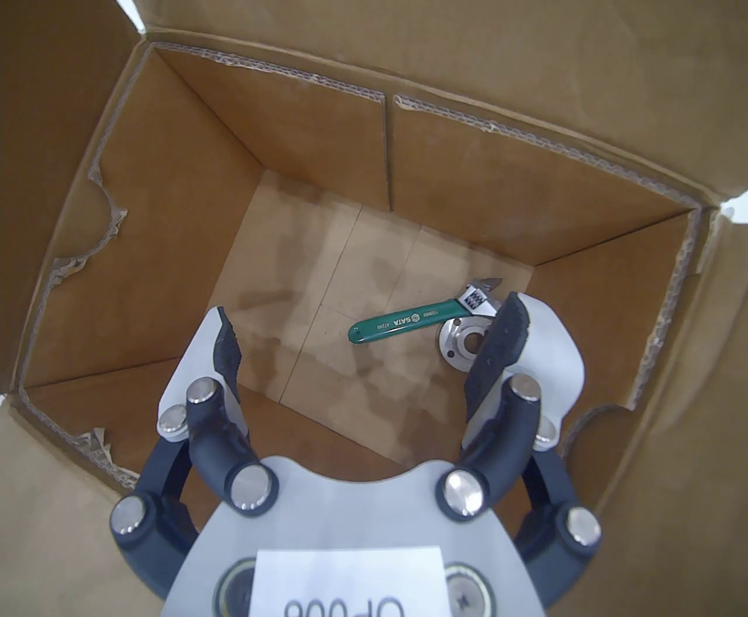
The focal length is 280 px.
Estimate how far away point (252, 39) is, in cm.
12.6
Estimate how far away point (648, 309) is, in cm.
11.0
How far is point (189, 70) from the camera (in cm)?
16.1
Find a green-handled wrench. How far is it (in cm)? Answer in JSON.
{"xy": [474, 301], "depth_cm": 24.6}
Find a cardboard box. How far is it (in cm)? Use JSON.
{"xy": [302, 167], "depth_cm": 25.1}
